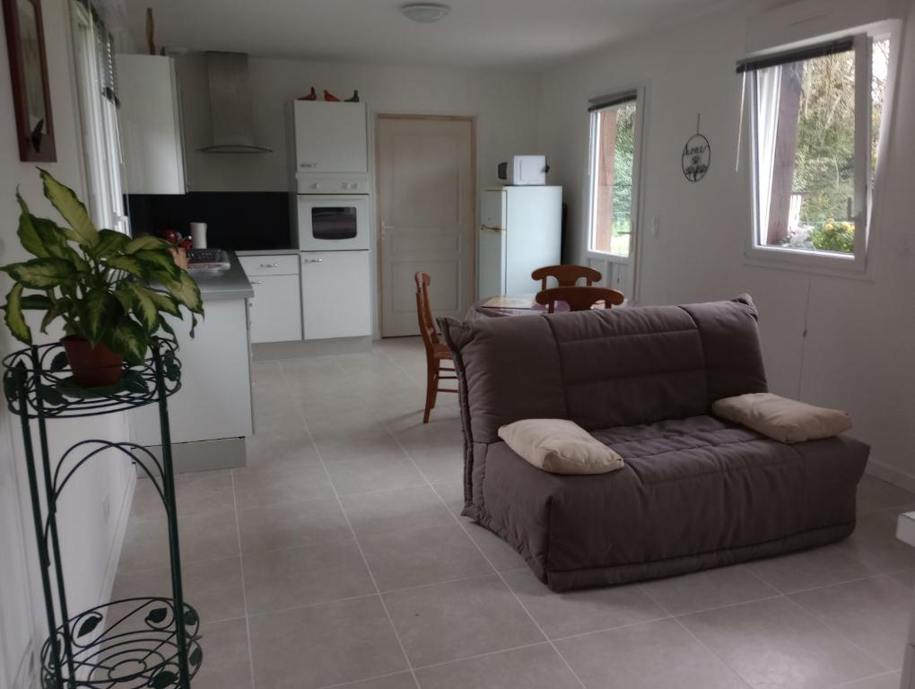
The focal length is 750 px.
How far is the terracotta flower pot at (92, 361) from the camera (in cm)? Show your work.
Opposite edges: (67, 359), (122, 359)
Real size ≈ 11.4 cm
Size in the image = 122 - 67 = 55 px
Depth = focal length · real size / size in the image = 750 · 11.4 / 55 = 155.5 cm
